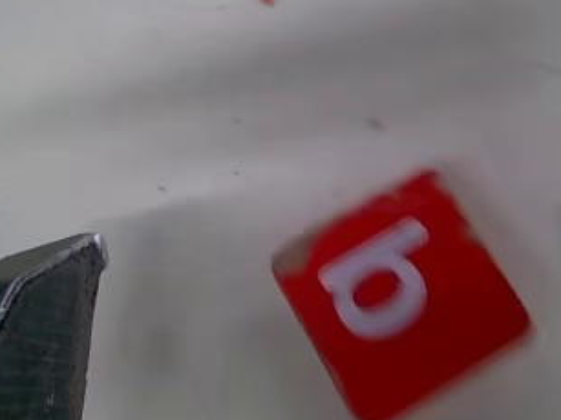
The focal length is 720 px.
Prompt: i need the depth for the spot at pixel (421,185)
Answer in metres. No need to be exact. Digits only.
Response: 0.11

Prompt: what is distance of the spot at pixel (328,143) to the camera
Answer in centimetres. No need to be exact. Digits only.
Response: 12

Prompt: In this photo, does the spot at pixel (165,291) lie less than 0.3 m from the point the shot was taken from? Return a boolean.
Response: true

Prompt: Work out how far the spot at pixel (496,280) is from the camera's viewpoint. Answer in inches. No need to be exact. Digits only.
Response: 4

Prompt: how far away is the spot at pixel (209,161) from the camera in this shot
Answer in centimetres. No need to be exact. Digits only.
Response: 12

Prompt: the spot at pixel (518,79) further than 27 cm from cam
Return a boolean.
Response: false

